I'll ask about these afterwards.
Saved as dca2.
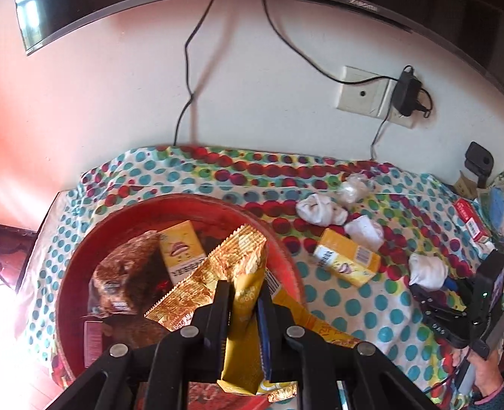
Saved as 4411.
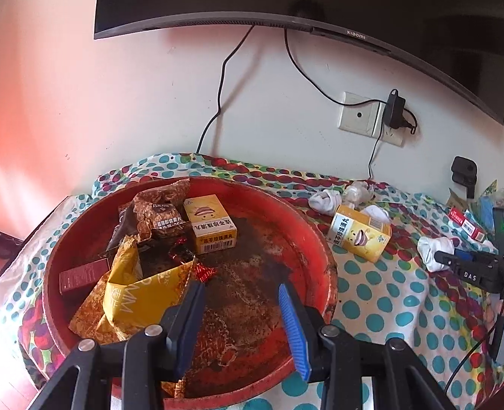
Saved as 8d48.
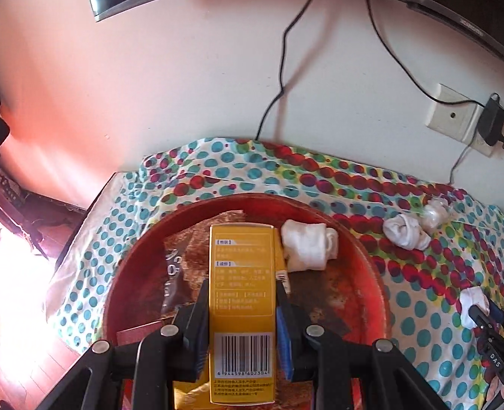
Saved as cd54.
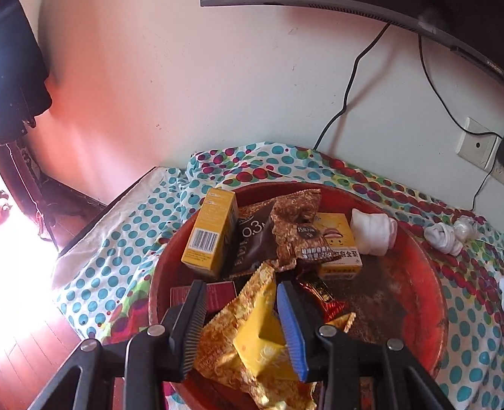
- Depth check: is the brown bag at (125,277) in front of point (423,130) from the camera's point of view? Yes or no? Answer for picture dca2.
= yes
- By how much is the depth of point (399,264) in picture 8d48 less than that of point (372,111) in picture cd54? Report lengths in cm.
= 10.1
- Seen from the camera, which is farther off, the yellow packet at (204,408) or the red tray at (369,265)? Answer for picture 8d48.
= red tray
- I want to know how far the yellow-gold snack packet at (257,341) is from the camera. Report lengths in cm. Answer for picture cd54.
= 13.6
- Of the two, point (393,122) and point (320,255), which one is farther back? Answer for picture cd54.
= point (393,122)
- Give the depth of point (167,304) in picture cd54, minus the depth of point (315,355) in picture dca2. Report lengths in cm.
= 13.1
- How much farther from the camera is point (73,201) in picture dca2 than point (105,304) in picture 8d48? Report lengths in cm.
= 32.6
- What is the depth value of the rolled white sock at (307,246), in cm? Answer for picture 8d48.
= 25.0
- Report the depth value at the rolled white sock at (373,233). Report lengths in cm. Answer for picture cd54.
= 25.5
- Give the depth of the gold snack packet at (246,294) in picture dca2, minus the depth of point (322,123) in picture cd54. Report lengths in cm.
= -33.7
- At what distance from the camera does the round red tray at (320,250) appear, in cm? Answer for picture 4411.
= 25.6
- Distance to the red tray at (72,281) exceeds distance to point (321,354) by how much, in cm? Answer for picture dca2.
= 18.1
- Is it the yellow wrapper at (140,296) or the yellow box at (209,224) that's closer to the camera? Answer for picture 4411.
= yellow wrapper
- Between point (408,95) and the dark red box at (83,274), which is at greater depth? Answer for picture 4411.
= point (408,95)
